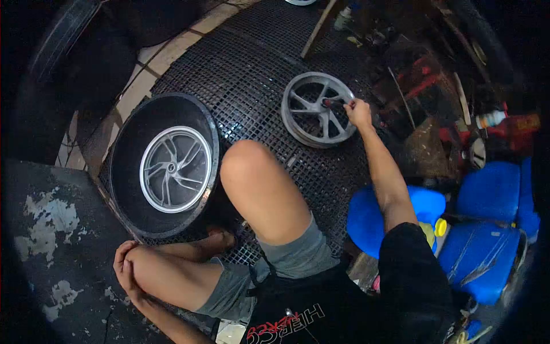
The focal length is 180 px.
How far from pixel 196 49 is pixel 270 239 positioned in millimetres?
1110

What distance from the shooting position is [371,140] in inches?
16.72

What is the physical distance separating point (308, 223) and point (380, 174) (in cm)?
20.1

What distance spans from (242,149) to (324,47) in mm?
1034

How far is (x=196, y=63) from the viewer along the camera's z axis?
0.803m

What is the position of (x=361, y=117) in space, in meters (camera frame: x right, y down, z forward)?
(0.259, -0.166, 0.470)

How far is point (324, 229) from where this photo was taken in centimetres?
80.3

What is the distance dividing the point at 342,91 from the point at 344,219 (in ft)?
2.043

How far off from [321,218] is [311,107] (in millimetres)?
517

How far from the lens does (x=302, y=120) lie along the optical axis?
832 millimetres

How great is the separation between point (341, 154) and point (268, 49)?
2.387 ft

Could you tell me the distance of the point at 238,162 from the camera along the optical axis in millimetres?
282

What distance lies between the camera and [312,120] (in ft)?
2.655

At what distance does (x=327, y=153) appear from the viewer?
2.729 ft

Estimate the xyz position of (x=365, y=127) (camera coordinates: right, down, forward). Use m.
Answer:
(0.261, -0.130, 0.455)

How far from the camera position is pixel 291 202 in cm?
31.8

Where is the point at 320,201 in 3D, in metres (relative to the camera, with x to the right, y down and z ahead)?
(0.214, 0.138, 0.816)

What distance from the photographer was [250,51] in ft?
2.737
